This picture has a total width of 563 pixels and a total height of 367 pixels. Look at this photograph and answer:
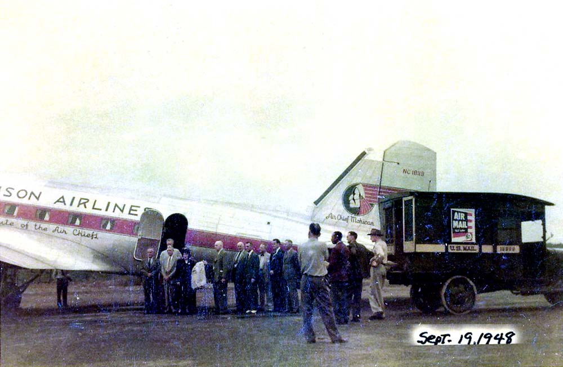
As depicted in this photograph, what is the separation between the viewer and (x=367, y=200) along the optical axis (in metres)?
12.9

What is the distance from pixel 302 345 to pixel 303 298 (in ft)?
2.28

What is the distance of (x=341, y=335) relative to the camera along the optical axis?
8.18 metres

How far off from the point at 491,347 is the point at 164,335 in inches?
202

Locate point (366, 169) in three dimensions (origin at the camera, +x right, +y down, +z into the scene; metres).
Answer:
(2.16, -0.36, 12.78)

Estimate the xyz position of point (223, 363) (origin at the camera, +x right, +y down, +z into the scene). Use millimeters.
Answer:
(-772, 2384, 6699)

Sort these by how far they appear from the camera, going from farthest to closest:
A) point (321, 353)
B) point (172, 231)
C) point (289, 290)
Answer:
point (172, 231)
point (289, 290)
point (321, 353)

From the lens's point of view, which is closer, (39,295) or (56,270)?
(56,270)

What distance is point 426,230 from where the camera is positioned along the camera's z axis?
33.7 feet

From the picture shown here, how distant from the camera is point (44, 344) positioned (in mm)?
7453

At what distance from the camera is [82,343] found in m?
7.54

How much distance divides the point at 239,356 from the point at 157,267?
501 centimetres

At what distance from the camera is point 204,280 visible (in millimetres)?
11703

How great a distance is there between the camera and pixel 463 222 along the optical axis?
10.4 meters

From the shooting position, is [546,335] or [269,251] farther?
[269,251]

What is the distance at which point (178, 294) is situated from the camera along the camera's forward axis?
1140 centimetres

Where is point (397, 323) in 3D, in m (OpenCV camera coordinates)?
(2.14, 2.60, 9.37)

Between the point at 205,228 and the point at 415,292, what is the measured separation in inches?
205

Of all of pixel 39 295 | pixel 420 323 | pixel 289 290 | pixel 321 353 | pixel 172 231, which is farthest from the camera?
pixel 39 295

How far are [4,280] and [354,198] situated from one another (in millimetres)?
8495

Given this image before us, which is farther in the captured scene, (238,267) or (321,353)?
(238,267)

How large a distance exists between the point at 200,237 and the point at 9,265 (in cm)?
423

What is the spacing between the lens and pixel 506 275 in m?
10.4
